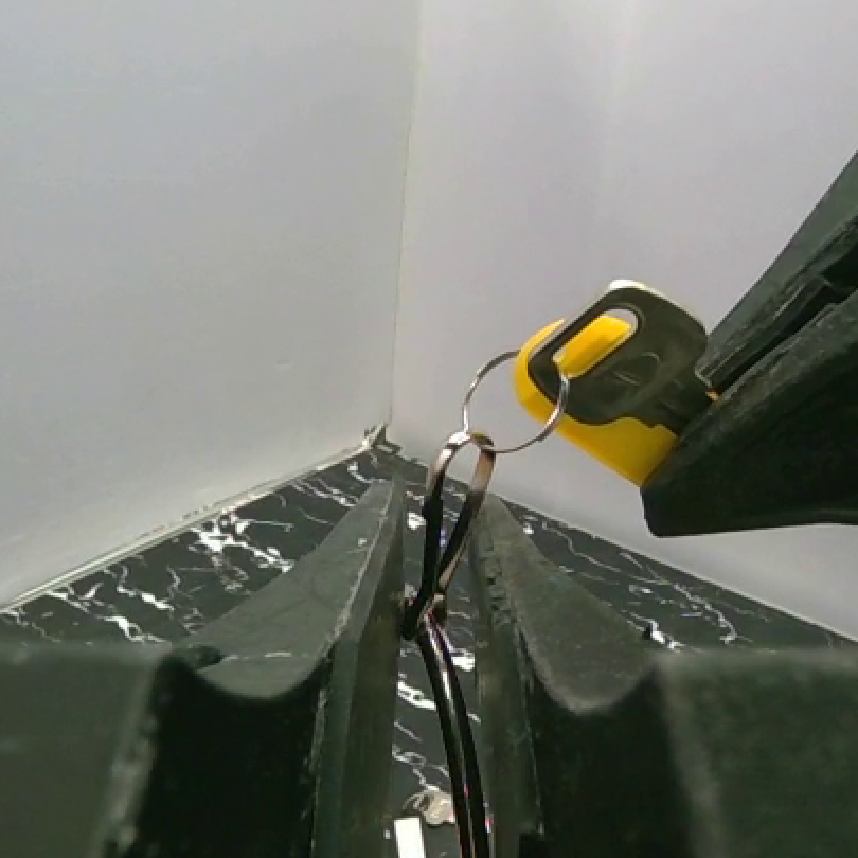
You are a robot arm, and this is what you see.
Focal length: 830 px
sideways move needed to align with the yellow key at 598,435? Right by 1.1 in
